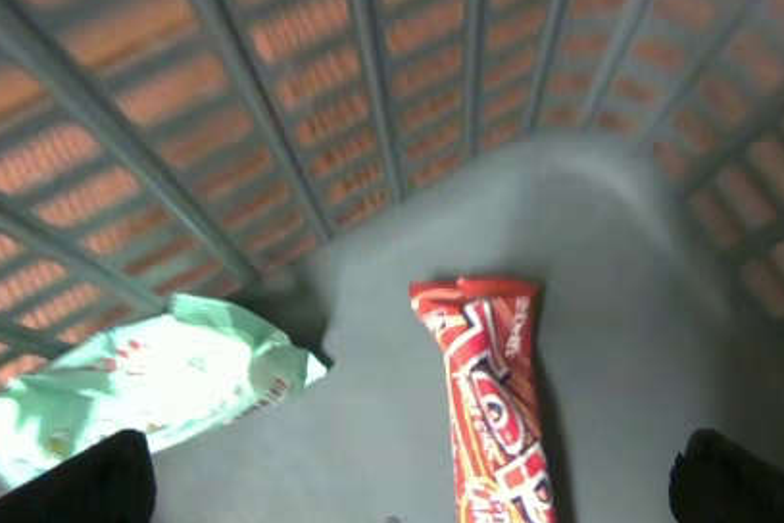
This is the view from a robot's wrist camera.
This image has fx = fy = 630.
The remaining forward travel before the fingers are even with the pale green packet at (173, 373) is 11 cm.
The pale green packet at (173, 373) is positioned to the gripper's left.
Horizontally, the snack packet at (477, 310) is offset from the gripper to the right.
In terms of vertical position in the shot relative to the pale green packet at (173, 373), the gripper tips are further down.
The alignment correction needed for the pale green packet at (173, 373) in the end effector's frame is 9 cm left and 7 cm down.
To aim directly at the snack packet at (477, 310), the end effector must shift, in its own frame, down.
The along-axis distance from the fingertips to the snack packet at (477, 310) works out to 14 cm.
